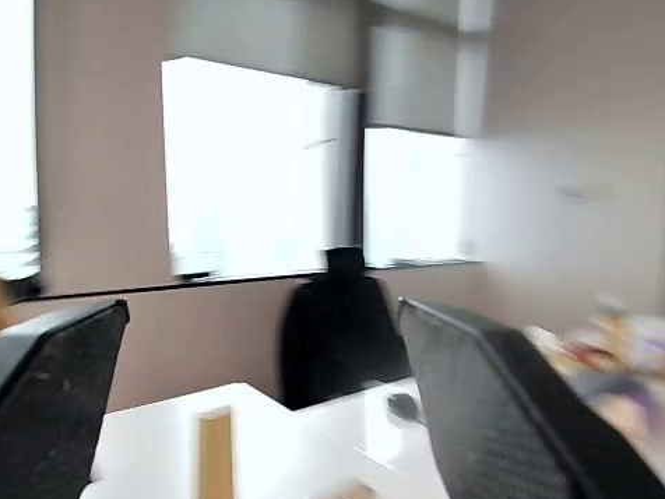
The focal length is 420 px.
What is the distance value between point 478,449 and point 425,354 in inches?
0.92

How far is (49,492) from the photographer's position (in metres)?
0.062

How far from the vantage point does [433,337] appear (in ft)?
0.283

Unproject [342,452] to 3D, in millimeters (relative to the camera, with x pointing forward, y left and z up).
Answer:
(734, -19, -359)

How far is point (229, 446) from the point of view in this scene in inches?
13.35

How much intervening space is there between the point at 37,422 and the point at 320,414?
2.887ft

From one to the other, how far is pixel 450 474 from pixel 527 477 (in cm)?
2.1

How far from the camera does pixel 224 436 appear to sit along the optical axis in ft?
1.107

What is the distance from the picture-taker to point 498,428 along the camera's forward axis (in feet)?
0.216

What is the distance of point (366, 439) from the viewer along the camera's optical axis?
78.4 centimetres

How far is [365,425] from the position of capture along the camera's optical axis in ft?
2.742

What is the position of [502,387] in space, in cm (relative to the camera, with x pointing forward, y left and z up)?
(6.6, -2.5, -2.1)

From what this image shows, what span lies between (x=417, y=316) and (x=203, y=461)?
0.997 ft

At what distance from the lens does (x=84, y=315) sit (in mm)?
76

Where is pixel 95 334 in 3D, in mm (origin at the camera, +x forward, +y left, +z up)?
(79, 48, -17)

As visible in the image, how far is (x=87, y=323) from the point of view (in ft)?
0.250

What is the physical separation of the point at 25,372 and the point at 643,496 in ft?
0.268
